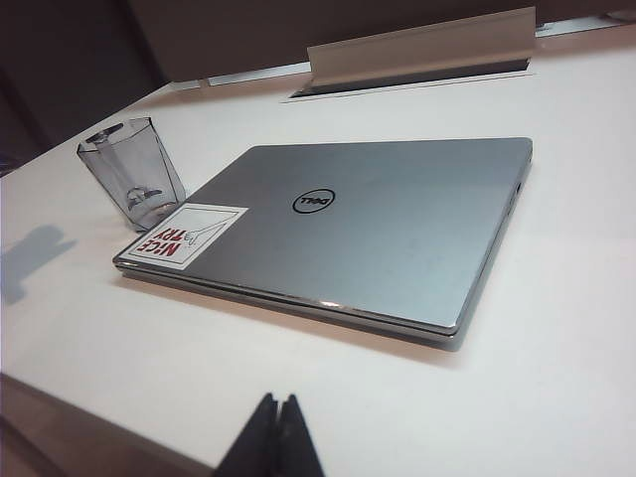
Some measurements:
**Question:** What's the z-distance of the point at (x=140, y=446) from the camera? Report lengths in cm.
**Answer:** 27.9 centimetres

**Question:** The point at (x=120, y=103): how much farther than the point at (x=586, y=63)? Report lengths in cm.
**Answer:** 57.0 centimetres

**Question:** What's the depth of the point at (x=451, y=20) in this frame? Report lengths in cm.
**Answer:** 68.9 centimetres

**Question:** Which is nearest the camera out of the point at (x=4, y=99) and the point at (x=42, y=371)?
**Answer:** The point at (x=42, y=371)

